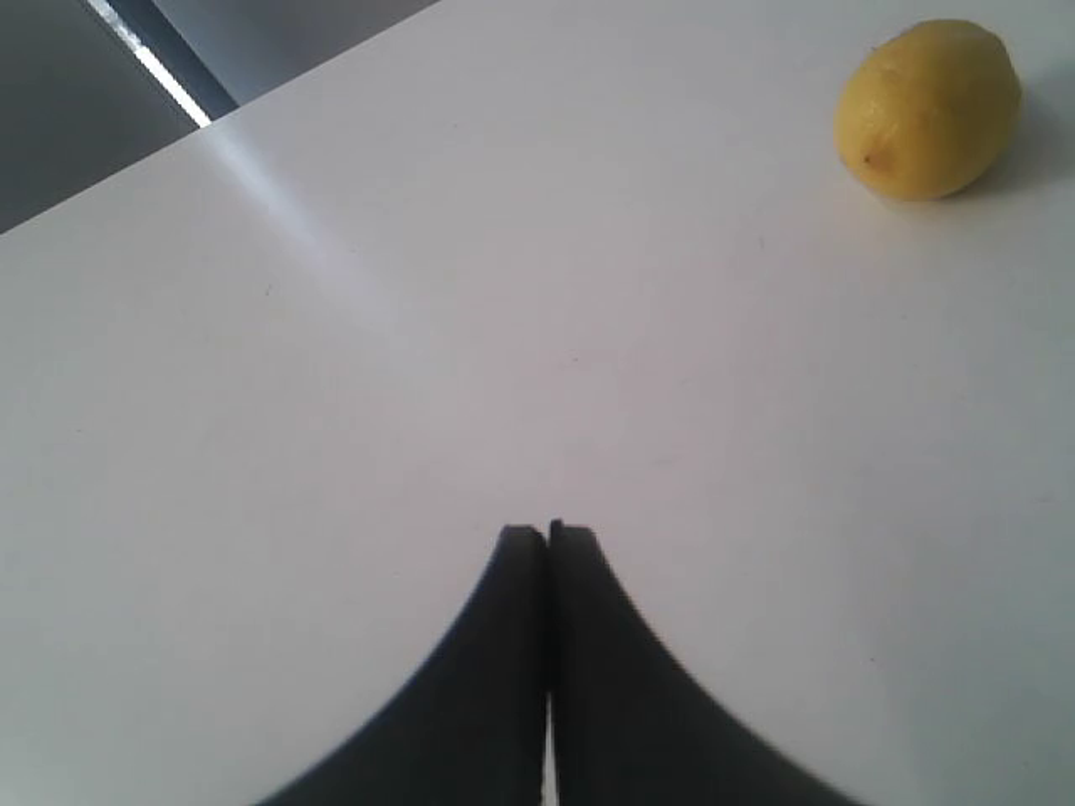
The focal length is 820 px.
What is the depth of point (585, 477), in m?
0.288
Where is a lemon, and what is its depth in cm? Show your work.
Location: (928, 109)
Edges: (888, 43), (970, 183)
Size in pixels = sqrt((970 - 888)**2 + (183 - 43)**2) = 162 px
Real size ~ 5.5 cm
Distance from the camera = focal length * real size / size in pixels = 820 * 5.5 / 162 = 27.8 cm
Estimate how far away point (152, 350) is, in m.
0.503
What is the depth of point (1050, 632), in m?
0.196
